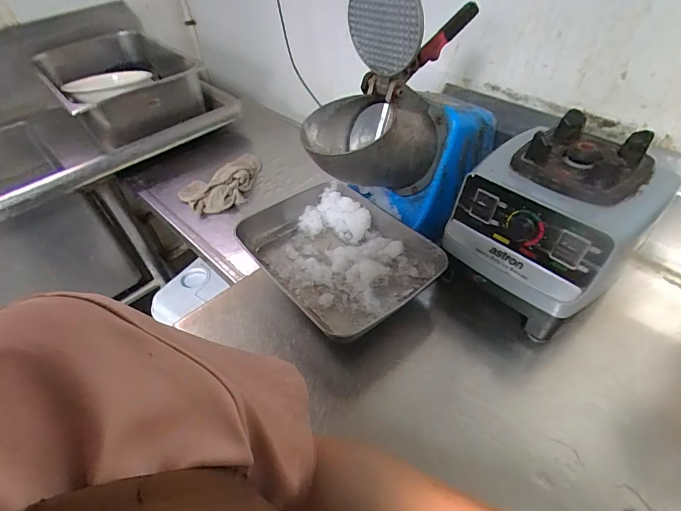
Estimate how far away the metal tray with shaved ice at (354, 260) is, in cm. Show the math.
Endpoints: (285, 198), (398, 311)
True size ≈ 22.5 cm
Size in the image = sqrt((398 - 285)^2 + (311 - 198)^2) = 160 px
Focal length ≈ 380 px
Depth = focal length * true size / size in the image = 380 * 22.5 / 160 = 53.4 cm
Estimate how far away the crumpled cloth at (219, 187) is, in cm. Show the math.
Endpoints: (181, 201), (259, 160)
True size ≈ 20.2 cm
Size in the image = sqrt((259 - 181)^2 + (201 - 160)^2) = 88 px
Depth = focal length * true size / size in the image = 380 * 20.2 / 88 = 87.2 cm
